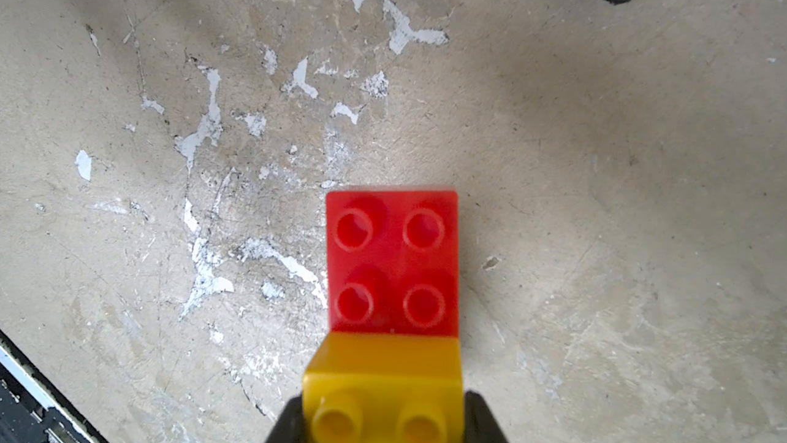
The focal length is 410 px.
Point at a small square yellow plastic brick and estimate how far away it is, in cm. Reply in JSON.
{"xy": [386, 377], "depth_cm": 8.1}
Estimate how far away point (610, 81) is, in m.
0.212
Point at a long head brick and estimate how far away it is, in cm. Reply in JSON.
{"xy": [394, 262], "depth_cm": 9.9}
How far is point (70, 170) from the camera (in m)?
0.264
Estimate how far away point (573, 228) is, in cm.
22.0
